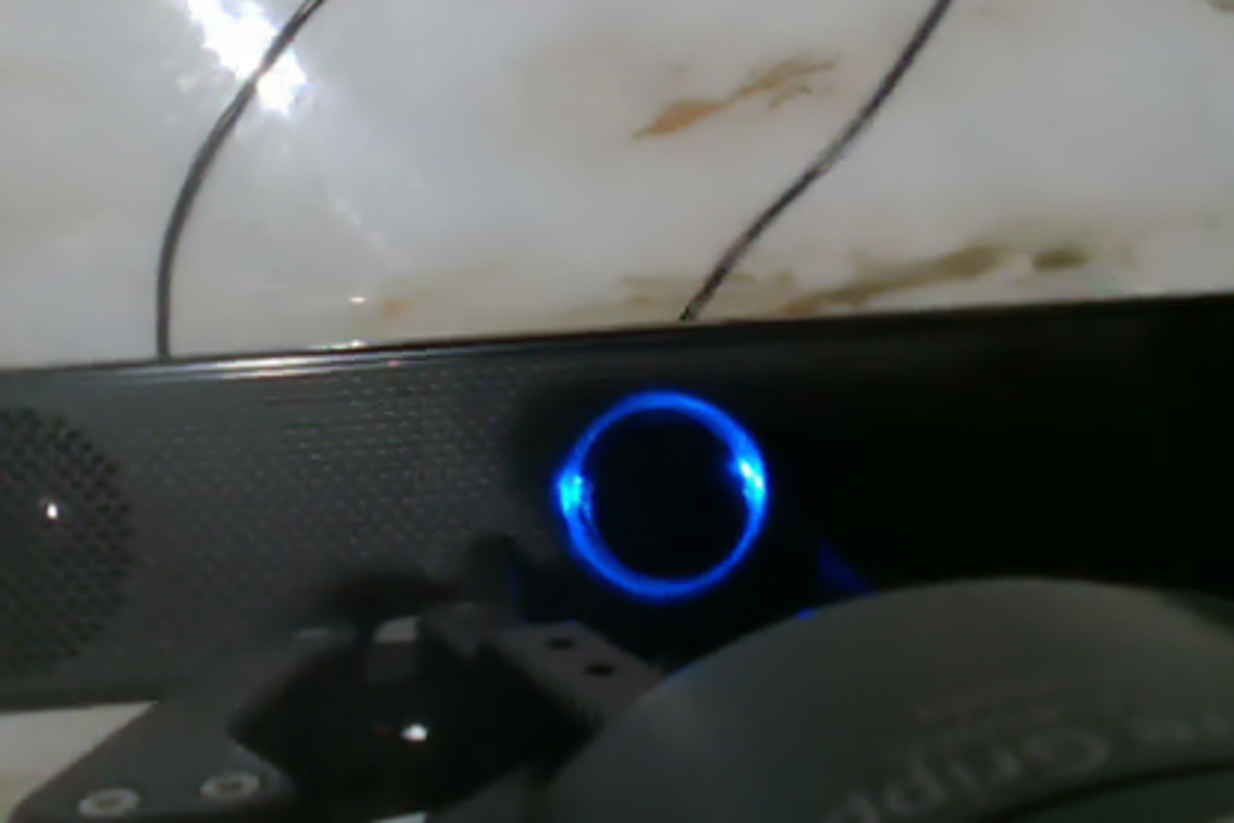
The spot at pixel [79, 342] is zero millimetres above the tabletop.
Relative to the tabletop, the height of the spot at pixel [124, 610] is fifty-nine millimetres.
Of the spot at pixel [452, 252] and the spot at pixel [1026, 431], the spot at pixel [452, 252] is lower.
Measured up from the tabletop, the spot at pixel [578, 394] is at fifty-nine millimetres.
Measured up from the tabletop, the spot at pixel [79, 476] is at fifty-eight millimetres.
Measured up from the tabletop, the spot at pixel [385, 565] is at sixty-one millimetres.
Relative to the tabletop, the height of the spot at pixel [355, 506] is fifty-nine millimetres.
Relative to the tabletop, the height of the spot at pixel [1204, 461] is fifty-nine millimetres.
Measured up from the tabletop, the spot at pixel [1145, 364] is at fifty-eight millimetres.
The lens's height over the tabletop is two hundred ninety-two millimetres.
